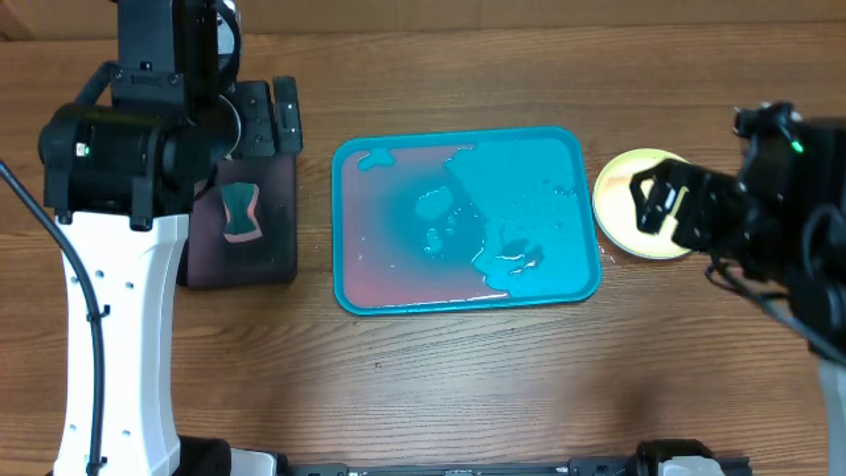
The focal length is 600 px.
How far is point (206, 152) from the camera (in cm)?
40.4
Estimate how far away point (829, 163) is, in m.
0.394
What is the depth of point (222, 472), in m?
0.471
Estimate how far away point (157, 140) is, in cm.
35.2
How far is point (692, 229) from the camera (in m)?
0.506
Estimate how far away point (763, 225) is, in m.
0.464
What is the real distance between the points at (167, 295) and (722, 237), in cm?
42.7
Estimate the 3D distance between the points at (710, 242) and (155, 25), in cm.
45.7
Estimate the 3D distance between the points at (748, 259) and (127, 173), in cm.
44.6
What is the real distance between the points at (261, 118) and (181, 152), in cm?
16.6
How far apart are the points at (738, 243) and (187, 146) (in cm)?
41.4
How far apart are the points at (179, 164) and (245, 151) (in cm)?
17.1
